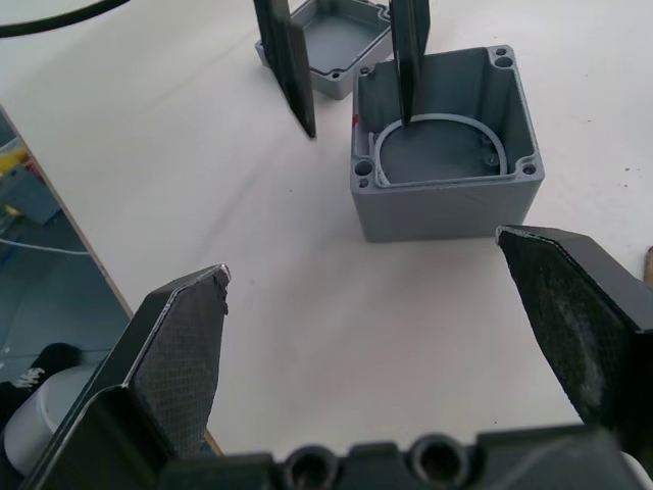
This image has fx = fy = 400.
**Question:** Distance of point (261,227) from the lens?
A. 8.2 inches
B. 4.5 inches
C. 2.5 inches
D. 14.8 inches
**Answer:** A

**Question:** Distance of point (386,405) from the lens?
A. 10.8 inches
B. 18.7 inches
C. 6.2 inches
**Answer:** C

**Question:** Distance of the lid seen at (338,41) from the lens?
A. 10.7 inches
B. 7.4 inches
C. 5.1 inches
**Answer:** A

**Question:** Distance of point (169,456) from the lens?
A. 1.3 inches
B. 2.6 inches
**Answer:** B

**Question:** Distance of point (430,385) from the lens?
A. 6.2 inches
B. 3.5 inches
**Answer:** A

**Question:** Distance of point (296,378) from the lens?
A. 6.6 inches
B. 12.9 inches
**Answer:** A

